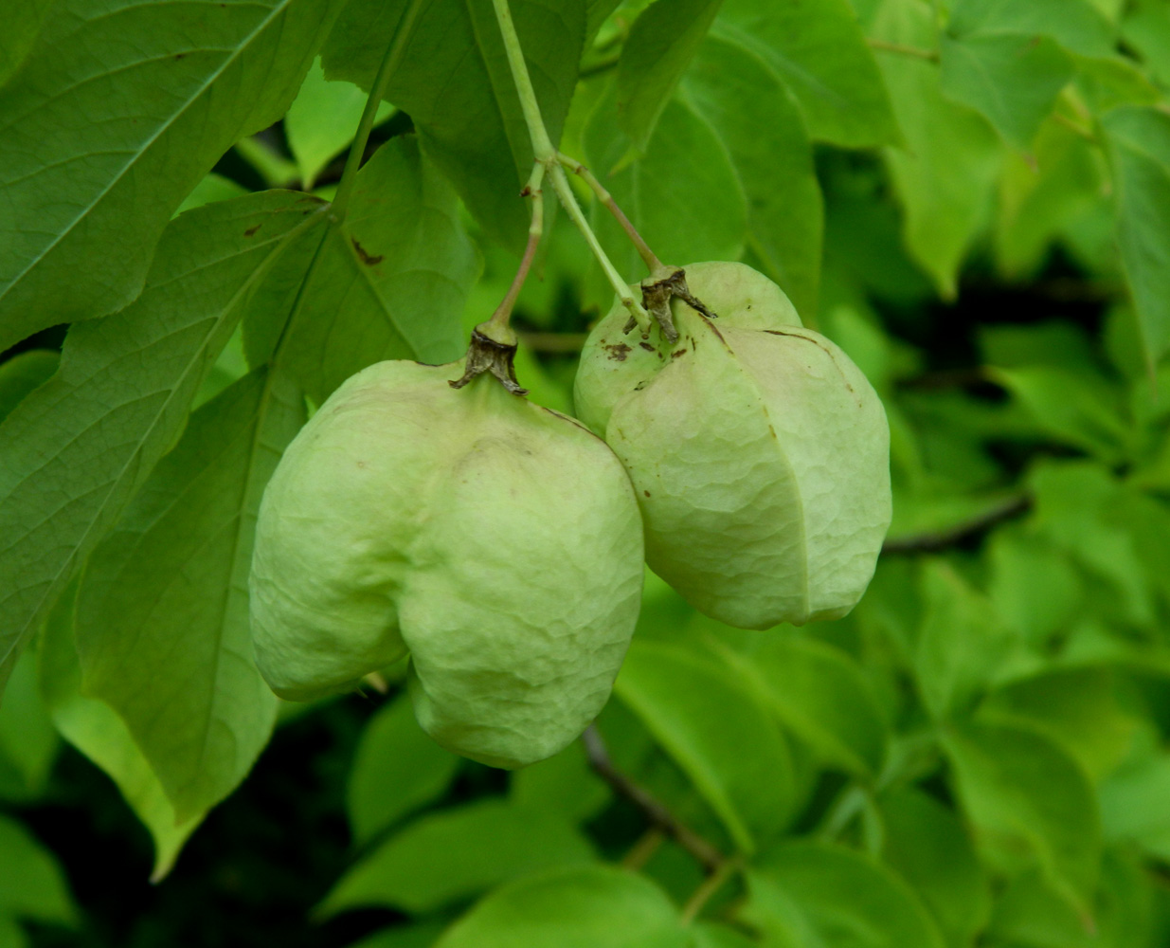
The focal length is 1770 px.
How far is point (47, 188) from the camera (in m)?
0.15
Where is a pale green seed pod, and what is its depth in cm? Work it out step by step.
Location: (451, 558)
Opposite edges: (285, 453), (616, 667)
Size in pixels = √((616 − 285)² + (667 − 453)²) = 394 px
Real size ≈ 3.3 cm
Distance from the camera = focal length × real size / size in pixels = 1770 × 3.3 / 394 = 14.8 cm
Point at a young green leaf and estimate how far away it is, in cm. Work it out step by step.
Location: (765, 161)
Opposite edges: (715, 38), (816, 312)
Size in pixels = √((816 − 715)² + (312 − 38)²) = 292 px
Real size ≈ 3.5 cm
Distance from the camera = focal length × real size / size in pixels = 1770 × 3.5 / 292 = 21.2 cm
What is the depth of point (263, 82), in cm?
16.1
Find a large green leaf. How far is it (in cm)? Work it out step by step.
Location: (189, 597)
Opposite edges: (178, 818), (230, 387)
Size in pixels = √((230 − 178)² + (818 − 387)²) = 434 px
Real size ≈ 4.5 cm
Distance from the camera = focal length × real size / size in pixels = 1770 × 4.5 / 434 = 18.4 cm
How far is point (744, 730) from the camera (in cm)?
26.2
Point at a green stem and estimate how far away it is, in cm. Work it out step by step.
Location: (526, 263)
Opposite edges: (499, 342), (542, 164)
Size in pixels = √((542 − 499)² + (342 − 164)²) = 183 px
Real size ≈ 1.6 cm
Distance from the camera = focal length × real size / size in pixels = 1770 × 1.6 / 183 = 15.5 cm
